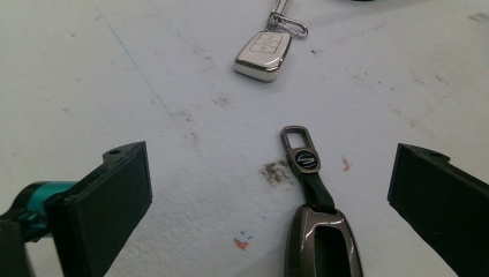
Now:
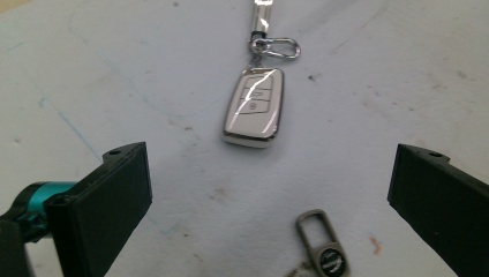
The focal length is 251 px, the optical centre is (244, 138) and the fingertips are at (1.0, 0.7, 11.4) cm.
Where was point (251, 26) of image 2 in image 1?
[272, 10]
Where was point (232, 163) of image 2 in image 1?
[237, 86]
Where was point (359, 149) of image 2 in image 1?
[344, 102]
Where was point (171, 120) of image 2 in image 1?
[195, 50]
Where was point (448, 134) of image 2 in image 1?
[421, 111]
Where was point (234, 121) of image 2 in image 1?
[246, 54]
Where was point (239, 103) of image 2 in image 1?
[252, 45]
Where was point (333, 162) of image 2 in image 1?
[321, 104]
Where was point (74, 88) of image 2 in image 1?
[125, 15]
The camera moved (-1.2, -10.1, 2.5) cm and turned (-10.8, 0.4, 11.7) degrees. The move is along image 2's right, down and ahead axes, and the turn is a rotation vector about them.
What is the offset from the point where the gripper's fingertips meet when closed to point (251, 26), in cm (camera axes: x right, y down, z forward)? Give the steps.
In image 1: (272, 10)
Lens distortion: small
Without the rotation = (272, 10) rotated by (10.8, -0.4, -11.7) degrees = (239, -60)
Shift in y = -60 − 26 = -86 px
Pixels from centre = -60 − 138 = -198 px
Depth = (focal length × move down − pixels from centre × move ahead) ÷ shift = (251 × (-10.1) − (-198) × 2.5) ÷ (-86) = (-2535.1 − (-495)) ÷ (-86) = -2040.1 ÷ (-86) = 23.7 cm
Right of the camera = (x − centre x) × depth ÷ focal length = (251 − 244) × 23.7 ÷ 251 = 0.7 cm
Down from the camera = (y − centre y) × depth ÷ focal length = (26 − 138) × 23.7 ÷ 251 = -10.6 cm
Offset = (right, down, depth) − fingertips = (0.7, -10.6, 23.7) − (1.0, 0.7, 11.4) = (-0.3, -11.3, 12.3) cm
Between the fingers? no
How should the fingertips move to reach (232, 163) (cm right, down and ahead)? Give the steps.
In image 1: (237, 86)
Lens distortion: small
Without the rotation = (237, 86) rotated by (10.8, -0.4, -11.7) degrees = (219, 37)
Shift in y = 37 − 163 = -126 px
Pixels from centre = 37 − 138 = -101 px
Depth = (focal length × move down − pixels from centre × move ahead) ÷ shift = (251 × (-10.1) − (-101) × 2.5) ÷ (-126) = (-2535.1 − (-252.5)) ÷ (-126) = -2282.6 ÷ (-126) = 18.1 cm
Right of the camera = (x − centre x) × depth ÷ focal length = (232 − 244) × 18.1 ÷ 251 = -0.9 cm
Down from the camera = (y − centre y) × depth ÷ focal length = (163 − 138) × 18.1 ÷ 251 = 1.8 cm
Offset = (right, down, depth) − fingertips = (-0.9, 1.8, 18.1) − (1.0, 0.7, 11.4) = (-1.9, 1.1, 6.7) cm
Between the fingers? no
